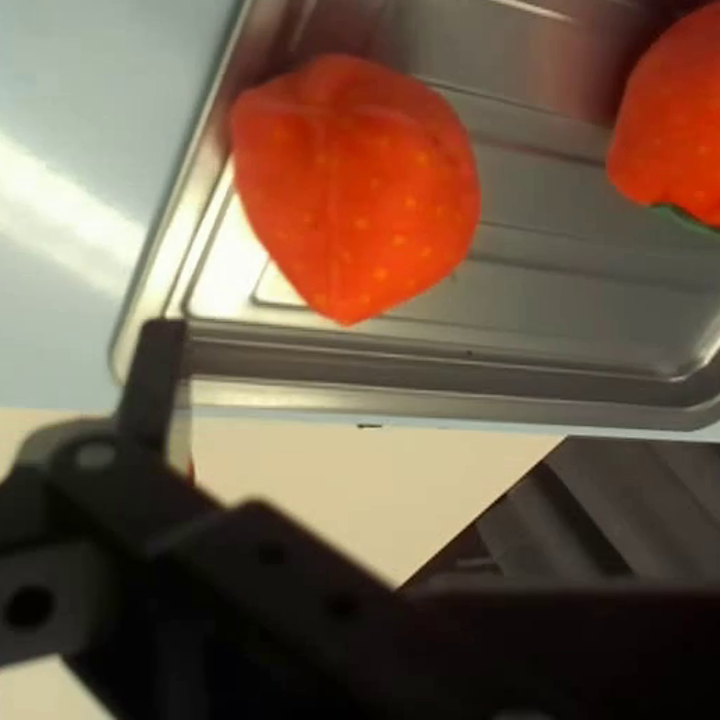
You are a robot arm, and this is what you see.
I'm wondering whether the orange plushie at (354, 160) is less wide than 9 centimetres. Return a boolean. true
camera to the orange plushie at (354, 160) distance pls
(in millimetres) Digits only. 198
